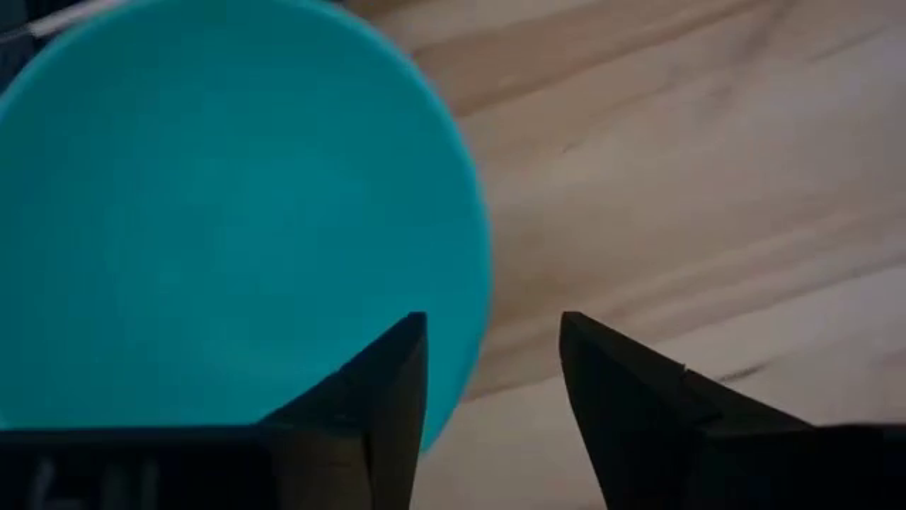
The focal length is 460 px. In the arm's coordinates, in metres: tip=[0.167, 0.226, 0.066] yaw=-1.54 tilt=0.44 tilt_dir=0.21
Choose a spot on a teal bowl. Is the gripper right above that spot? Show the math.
Teal bowl: pixel (244, 210)
Where the gripper would land: (498, 323)
Gap right in the image ≈ -0.105 m
Gap up in the image ≈ 0.047 m
Image right, in the arm's axes = (cos(yaw), sin(yaw)) = (cos(-1.54), sin(-1.54)) = (0.031, -1.000)
Image up, in the arm's axes = (-sin(yaw), cos(yaw)) = (1.000, 0.031)
Move = gap right * image right + gap up * image up = -0.105 * (0.031, -1.000) + 0.047 * (1.000, 0.031) = (0.044, 0.106) m
Goal = tip + move = (0.167, 0.226) + (0.044, 0.106) = (0.211, 0.332) m
Length of the move = sqrt(0.044^2 + 0.106^2) = 0.115 m
Lined up (within 0.02 m)? 0.115 >= 0.02, so no
